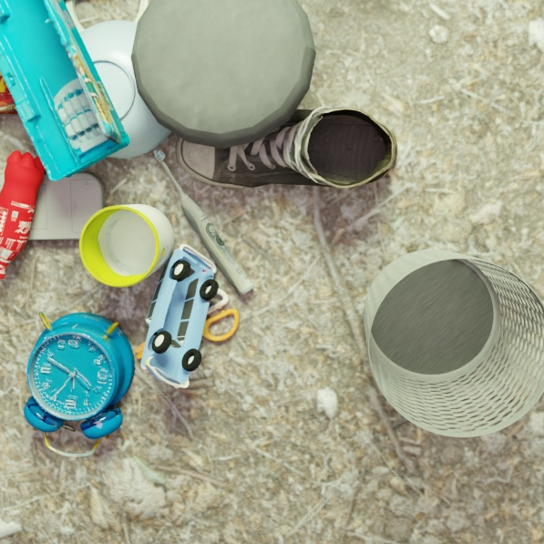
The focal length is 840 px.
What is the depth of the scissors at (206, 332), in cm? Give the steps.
Opposite edges: (134, 356), (227, 297)
Actual size across the view ≈ 12.2 cm
Size in pixels = √((227 - 134)² + (356 - 297)²) = 110 px
Depth = focal length × actual size / size in pixels = 840 × 12.2 / 110 = 93.2 cm
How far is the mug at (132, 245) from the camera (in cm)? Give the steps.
Opposite edges: (78, 245), (173, 245)
Actual size across the view ≈ 10.1 cm
Size in pixels = 173 - 78 = 95 px
Depth = focal length × actual size / size in pixels = 840 × 10.1 / 95 = 89.3 cm
